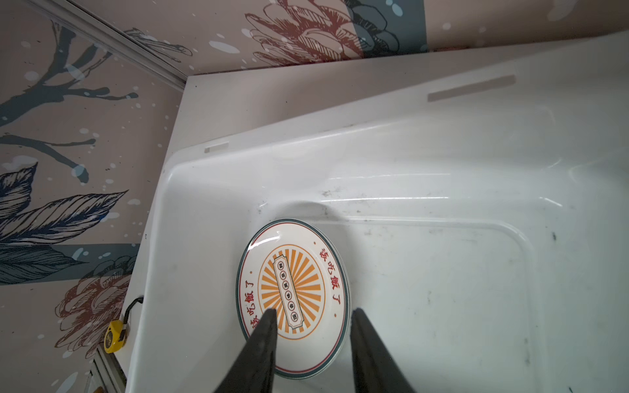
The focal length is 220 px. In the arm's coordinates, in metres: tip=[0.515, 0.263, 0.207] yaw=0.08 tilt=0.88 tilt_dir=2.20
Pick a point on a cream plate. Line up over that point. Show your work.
Cream plate: at (291, 272)
Where the gripper would land: (401, 278)
Error right in the image ≈ -0.138 m
Error up in the image ≈ 0.003 m
Image right, in the arm's axes = (cos(yaw), sin(yaw)) = (cos(0.08), sin(0.08)) = (0.997, 0.080)
Image up, in the arm's axes = (-sin(yaw), cos(yaw)) = (-0.080, 0.997)
Move = error right · image right + error up · image up = -0.138 · (0.997, 0.080) + 0.003 · (-0.080, 0.997) = (-0.138, -0.008) m
New position = tip + move = (0.515, 0.263) + (-0.138, -0.008) = (0.377, 0.255) m
Distance to move = √((-0.138)² + (-0.008)²) = 0.138 m
Lined up before moving (within 0.02 m)? 0.138 ≥ 0.02, so no
